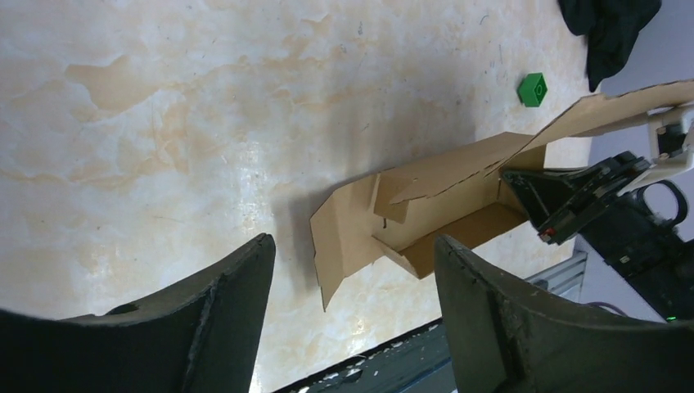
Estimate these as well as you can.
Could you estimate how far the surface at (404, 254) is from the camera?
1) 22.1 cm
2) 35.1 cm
2) 35.1 cm
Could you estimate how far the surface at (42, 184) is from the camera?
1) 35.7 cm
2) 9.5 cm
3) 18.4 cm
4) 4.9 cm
3) 18.4 cm
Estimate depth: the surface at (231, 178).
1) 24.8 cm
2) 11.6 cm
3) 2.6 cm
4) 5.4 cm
1) 24.8 cm
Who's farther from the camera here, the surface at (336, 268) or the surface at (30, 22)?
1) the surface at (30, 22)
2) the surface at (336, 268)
2) the surface at (336, 268)
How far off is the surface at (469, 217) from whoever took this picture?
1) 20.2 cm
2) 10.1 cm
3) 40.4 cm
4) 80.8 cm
3) 40.4 cm
